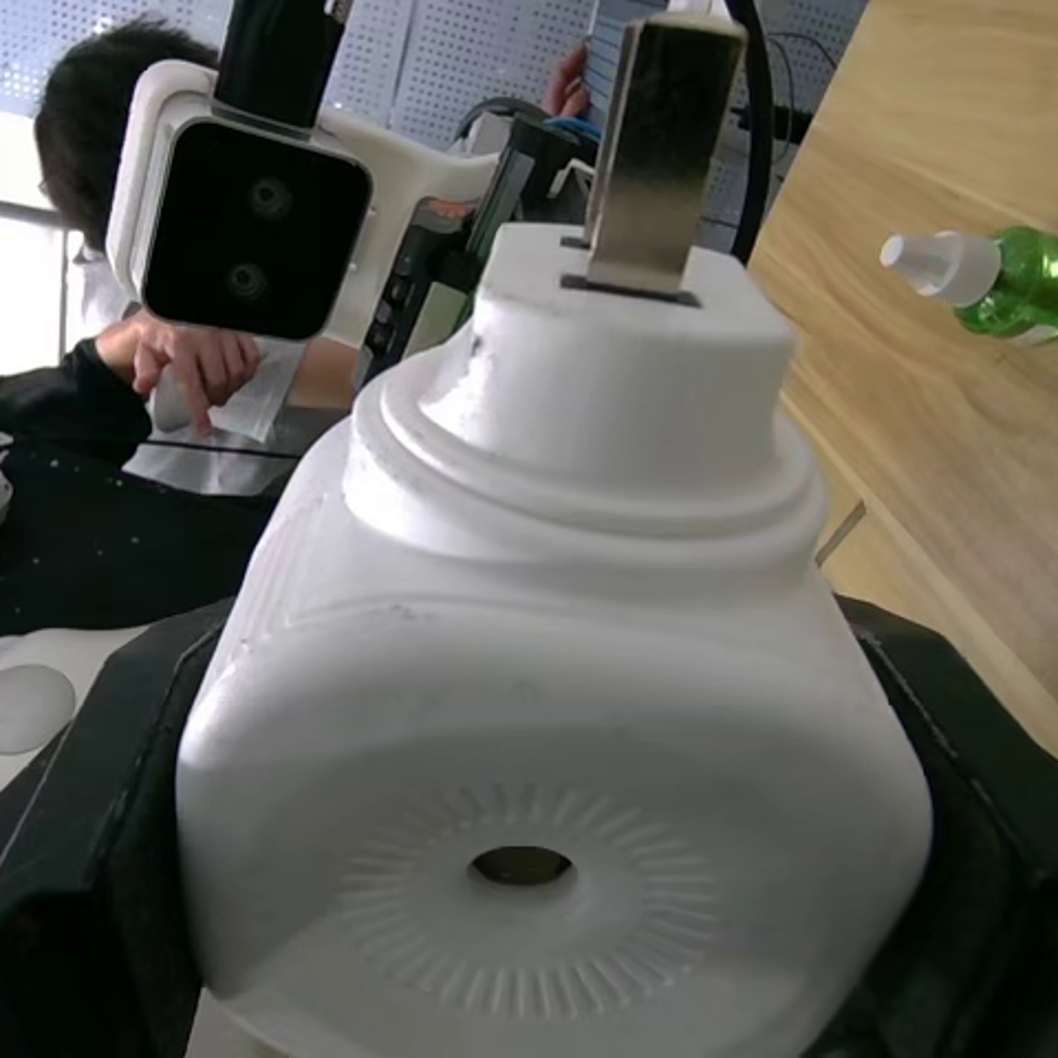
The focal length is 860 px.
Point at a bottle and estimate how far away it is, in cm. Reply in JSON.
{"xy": [1015, 285], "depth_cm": 34.5}
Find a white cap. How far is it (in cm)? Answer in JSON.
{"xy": [951, 265], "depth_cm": 34.8}
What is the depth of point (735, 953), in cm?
6.9
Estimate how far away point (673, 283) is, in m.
0.06
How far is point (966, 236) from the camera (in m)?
0.35
